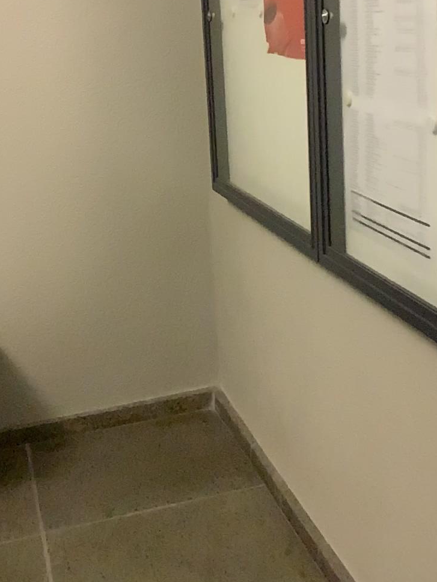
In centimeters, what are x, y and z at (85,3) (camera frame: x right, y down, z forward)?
(-44, -94, 308)

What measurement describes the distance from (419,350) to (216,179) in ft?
4.62

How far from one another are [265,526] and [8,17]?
176 cm

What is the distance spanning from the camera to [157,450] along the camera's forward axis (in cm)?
329

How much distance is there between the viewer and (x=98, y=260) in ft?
11.0

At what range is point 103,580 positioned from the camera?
2.61 meters

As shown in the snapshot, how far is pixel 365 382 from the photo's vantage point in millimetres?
2179

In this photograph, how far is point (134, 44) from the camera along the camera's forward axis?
10.4 ft

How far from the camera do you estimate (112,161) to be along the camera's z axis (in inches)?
128

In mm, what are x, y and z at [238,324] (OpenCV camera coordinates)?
(67, 106, 3168)

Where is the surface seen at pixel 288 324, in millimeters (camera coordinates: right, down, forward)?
(194, 89, 2672)

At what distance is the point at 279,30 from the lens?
235 cm

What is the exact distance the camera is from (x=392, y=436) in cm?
208

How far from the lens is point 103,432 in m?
3.43
